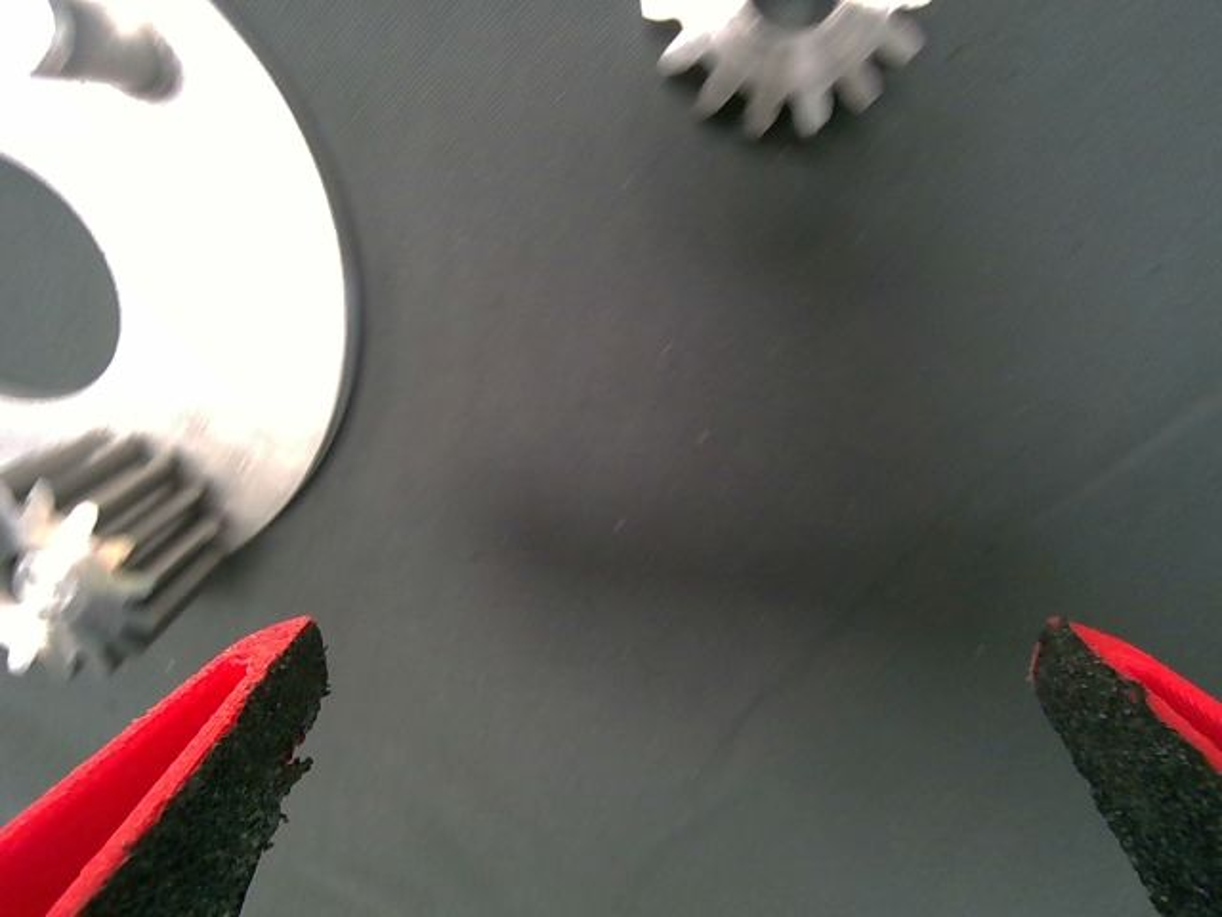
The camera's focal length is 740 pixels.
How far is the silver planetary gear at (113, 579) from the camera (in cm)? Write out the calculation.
Physical size ≈ 4.5 cm
Opposite edges: (113, 440), (113, 667)
Size in pixels = 667 − 440 = 227 px
Distance = focal length × physical size / size in pixels = 740 × 4.5 / 227 = 14.7 cm
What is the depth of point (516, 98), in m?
0.130
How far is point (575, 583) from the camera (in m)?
0.171
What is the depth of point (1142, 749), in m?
0.078
